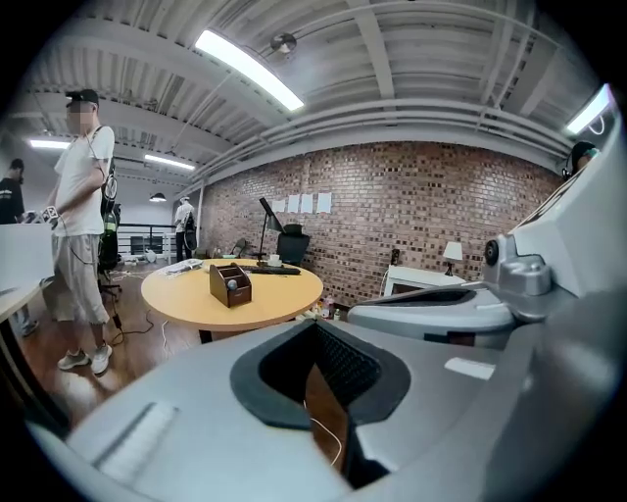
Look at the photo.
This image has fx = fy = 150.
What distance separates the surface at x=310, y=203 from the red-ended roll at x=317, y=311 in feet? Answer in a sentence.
I don't see a red-ended roll.
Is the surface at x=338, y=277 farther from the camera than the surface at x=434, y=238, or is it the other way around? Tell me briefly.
Farther: the surface at x=338, y=277
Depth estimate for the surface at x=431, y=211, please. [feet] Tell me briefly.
Looks like 4.9 feet.
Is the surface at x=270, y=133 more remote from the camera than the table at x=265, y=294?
Yep.
